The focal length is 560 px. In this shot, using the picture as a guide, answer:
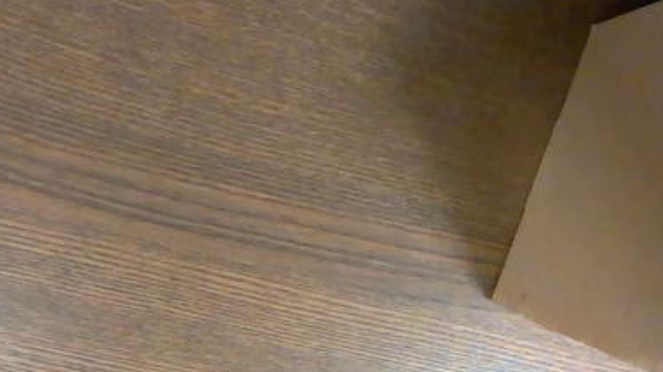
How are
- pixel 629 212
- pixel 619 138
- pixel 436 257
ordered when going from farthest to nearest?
pixel 436 257
pixel 619 138
pixel 629 212

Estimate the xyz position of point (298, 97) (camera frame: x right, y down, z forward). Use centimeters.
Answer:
(-1.4, -3.7, 23.7)

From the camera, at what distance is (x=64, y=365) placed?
21.8cm

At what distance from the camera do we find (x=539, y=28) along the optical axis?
0.260m

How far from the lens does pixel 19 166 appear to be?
212 mm

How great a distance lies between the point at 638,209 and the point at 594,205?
0.021 m

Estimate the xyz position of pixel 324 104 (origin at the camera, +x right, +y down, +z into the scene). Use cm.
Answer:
(-0.4, -3.4, 23.9)

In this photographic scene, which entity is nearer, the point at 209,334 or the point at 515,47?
the point at 209,334

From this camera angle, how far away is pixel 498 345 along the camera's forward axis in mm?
260

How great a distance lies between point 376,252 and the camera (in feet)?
0.807

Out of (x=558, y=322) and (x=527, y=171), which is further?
(x=527, y=171)

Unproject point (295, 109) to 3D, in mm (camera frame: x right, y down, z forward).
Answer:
(-16, -32, 236)

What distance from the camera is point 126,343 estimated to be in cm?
22.3

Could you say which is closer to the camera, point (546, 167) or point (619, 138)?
point (619, 138)

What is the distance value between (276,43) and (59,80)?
8.8 cm

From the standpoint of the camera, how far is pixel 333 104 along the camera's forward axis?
0.787 ft

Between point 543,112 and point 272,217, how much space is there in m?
0.131

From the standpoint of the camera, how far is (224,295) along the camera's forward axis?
0.760 ft

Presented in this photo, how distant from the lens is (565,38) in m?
0.263

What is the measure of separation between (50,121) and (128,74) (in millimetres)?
36

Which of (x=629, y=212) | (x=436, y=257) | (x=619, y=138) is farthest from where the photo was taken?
(x=436, y=257)

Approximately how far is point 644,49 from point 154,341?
9.01 inches

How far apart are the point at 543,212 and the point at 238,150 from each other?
13.2 centimetres
